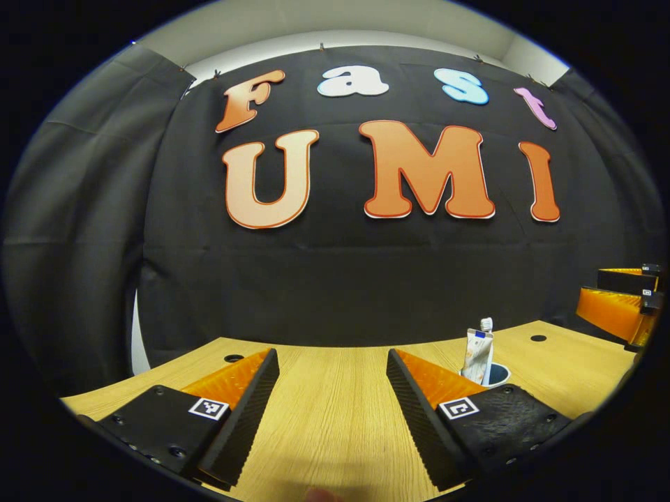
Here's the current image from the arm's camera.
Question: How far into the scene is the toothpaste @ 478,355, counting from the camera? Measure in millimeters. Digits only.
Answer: 255

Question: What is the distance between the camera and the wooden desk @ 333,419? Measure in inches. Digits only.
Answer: 11.6

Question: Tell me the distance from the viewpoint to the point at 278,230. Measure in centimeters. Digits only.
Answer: 66.3

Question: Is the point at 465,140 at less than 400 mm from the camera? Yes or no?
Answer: no

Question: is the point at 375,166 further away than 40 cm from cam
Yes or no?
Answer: yes

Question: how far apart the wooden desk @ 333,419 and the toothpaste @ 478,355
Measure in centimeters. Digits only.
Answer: 28.1

